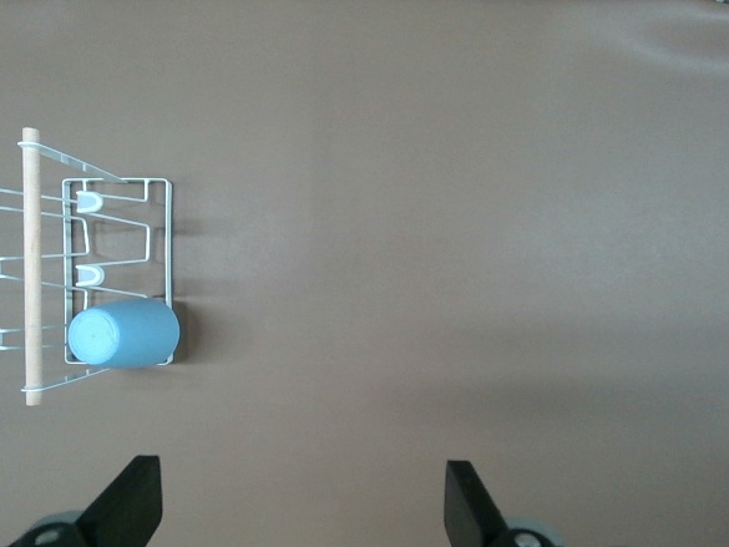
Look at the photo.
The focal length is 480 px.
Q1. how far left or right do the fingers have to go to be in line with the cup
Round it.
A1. Left 19 cm

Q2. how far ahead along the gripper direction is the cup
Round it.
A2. About 29 cm

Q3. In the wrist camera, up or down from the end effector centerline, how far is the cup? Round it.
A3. Up 1 cm

